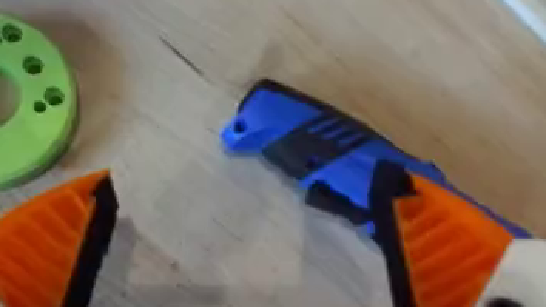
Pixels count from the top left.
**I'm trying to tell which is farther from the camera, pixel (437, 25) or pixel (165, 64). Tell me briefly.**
Pixel (437, 25) is the more distant one.

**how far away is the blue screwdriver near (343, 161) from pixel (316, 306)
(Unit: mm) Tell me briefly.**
Roughly 84 mm.

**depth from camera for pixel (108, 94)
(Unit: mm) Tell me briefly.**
Estimated at 308 mm.

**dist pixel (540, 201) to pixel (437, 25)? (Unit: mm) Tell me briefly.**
~133 mm

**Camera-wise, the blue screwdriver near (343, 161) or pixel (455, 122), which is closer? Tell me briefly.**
The blue screwdriver near (343, 161) is closer.

